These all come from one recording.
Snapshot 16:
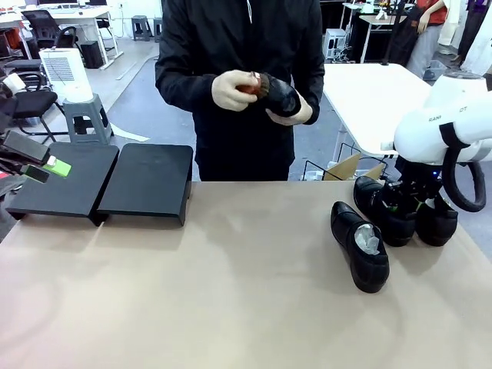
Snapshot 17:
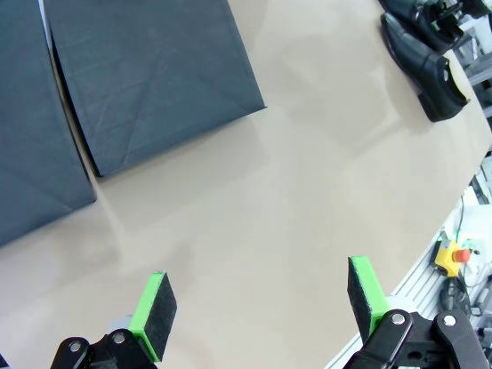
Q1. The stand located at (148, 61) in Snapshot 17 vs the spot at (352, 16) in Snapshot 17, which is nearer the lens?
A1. stand located at (148, 61) in Snapshot 17

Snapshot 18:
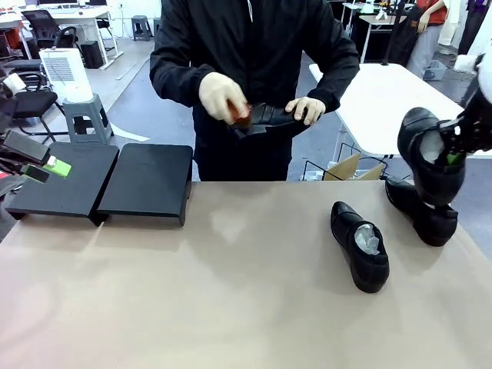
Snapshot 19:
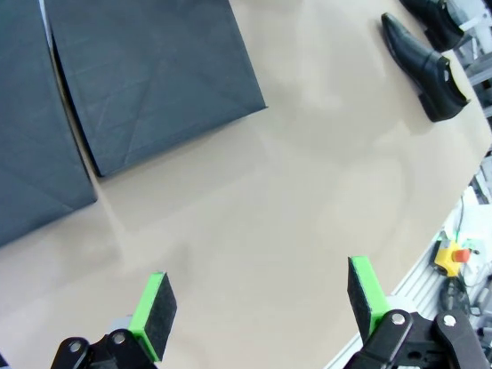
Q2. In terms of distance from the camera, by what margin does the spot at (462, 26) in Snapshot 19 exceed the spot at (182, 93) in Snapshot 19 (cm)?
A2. 30.4

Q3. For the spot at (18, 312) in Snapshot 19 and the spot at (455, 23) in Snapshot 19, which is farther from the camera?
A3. spot at (455, 23) in Snapshot 19

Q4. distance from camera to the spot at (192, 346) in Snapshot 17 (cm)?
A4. 36.8

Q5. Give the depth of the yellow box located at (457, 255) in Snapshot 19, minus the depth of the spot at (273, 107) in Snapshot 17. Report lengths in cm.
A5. 22.7

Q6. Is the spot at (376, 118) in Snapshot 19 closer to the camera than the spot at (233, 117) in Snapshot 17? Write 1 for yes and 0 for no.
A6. 0

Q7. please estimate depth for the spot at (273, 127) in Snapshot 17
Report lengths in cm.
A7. 46.5

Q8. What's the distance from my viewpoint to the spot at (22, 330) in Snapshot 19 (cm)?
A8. 28.8

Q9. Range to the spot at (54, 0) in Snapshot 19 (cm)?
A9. 25.7

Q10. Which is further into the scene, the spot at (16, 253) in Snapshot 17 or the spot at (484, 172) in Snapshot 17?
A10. spot at (484, 172) in Snapshot 17

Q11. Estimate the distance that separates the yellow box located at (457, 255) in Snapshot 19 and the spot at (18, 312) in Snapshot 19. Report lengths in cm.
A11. 91.2

